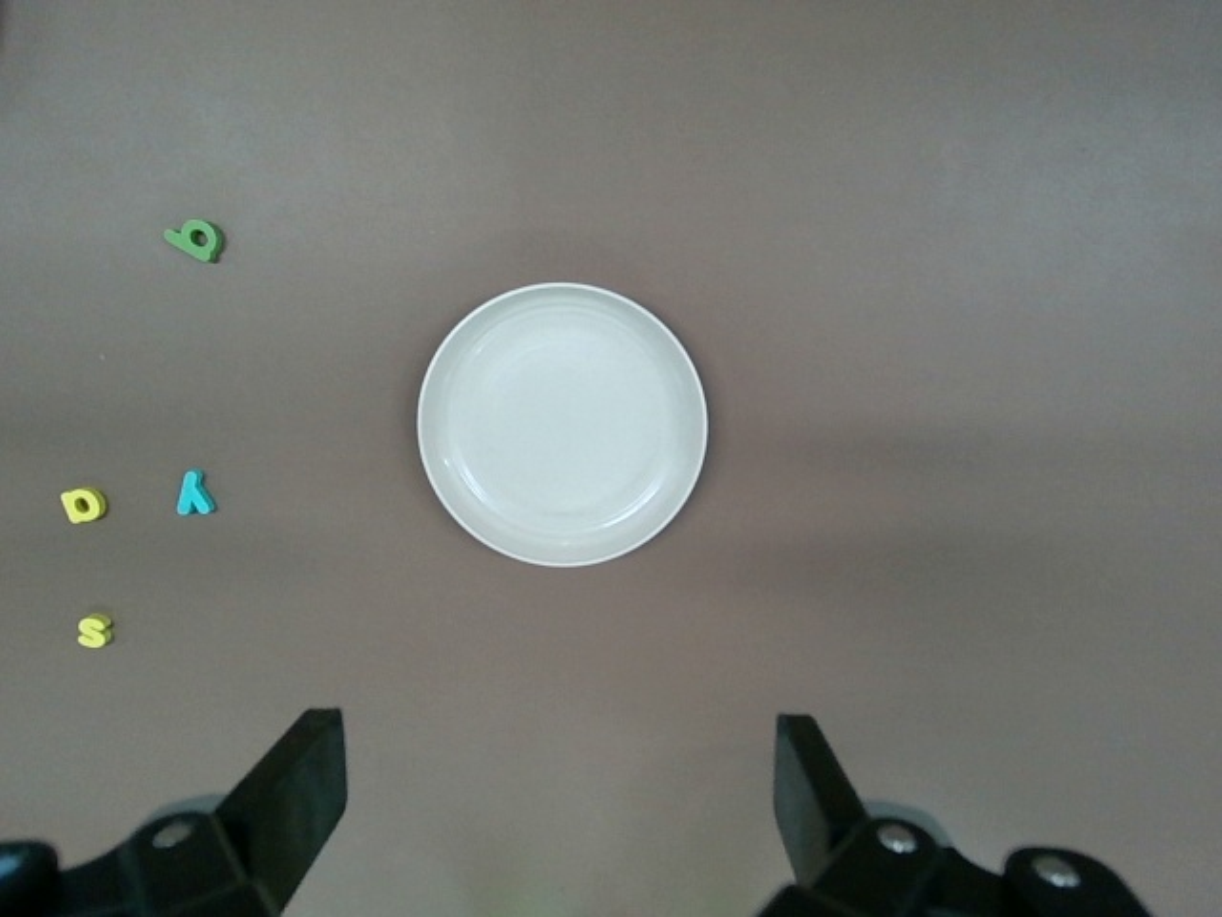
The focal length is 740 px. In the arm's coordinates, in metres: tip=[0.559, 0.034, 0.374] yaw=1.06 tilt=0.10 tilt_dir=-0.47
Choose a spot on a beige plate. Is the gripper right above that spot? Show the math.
Beige plate: at (562, 426)
Where the gripper would land: (593, 431)
Error right in the image ≈ -0.022 m
Error up in the image ≈ 0.003 m
Image right, in the arm's axes = (cos(yaw), sin(yaw)) = (cos(1.06), sin(1.06)) = (0.489, 0.872)
Image up, in the arm's axes = (-sin(yaw), cos(yaw)) = (-0.872, 0.489)
Move = error right × image right + error up × image up = -0.022 × (0.489, 0.872) + 0.003 × (-0.872, 0.489) = (-0.013, -0.018) m
Target = tip + move = (0.559, 0.034) + (-0.013, -0.018) = (0.546, 0.016) m
Length of the move = √((-0.013)² + (-0.018)²) = 0.022 m
Lined up (within 0.02 m)? 0.022 ≥ 0.02, so no
